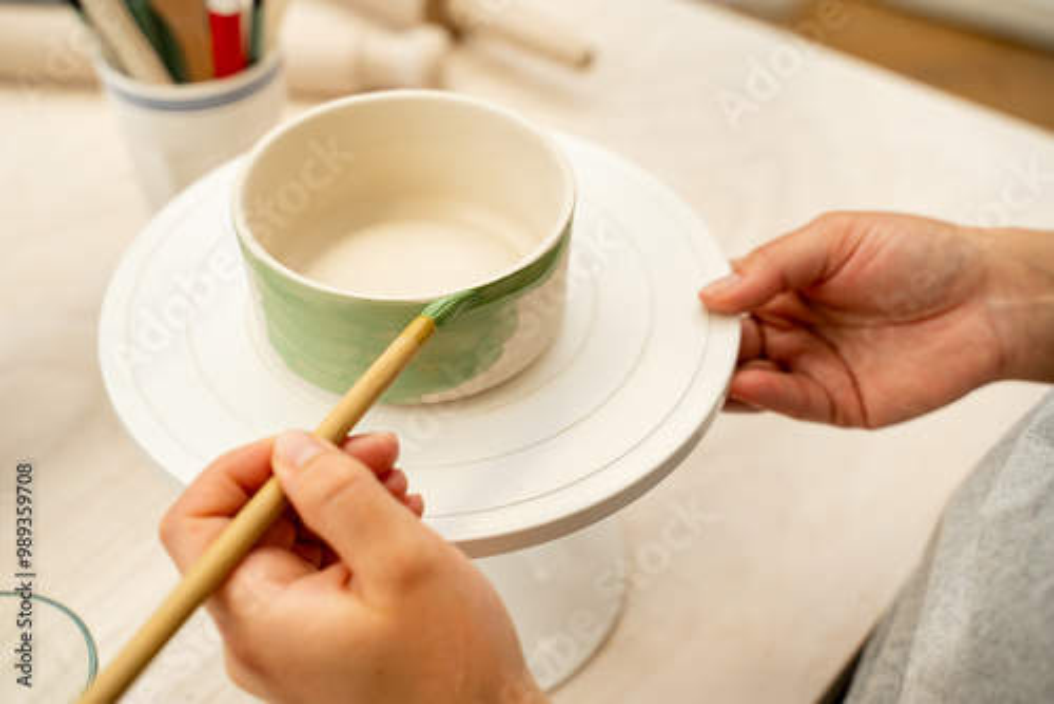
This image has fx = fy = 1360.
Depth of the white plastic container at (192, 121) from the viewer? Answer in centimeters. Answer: 67.8 centimeters or so.
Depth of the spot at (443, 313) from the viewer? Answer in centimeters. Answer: 49.1 centimeters or so.
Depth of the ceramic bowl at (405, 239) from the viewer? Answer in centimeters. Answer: 60.6 centimeters or so.
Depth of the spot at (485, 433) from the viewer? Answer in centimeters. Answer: 52.8 centimeters or so.
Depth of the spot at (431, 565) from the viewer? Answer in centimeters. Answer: 44.3 centimeters or so.
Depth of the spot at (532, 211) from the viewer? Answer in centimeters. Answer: 58.5 centimeters or so.
